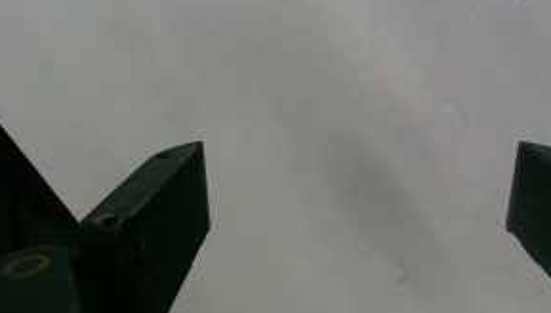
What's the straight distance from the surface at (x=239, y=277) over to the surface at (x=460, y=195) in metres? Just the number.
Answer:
0.10
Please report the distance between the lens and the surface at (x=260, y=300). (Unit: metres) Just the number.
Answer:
0.18
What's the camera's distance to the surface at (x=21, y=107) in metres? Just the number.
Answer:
0.19
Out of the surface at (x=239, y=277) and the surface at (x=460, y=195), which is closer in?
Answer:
surface at (x=460, y=195)
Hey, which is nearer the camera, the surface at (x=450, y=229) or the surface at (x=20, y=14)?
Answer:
surface at (x=450, y=229)
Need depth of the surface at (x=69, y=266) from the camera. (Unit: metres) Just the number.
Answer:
0.07
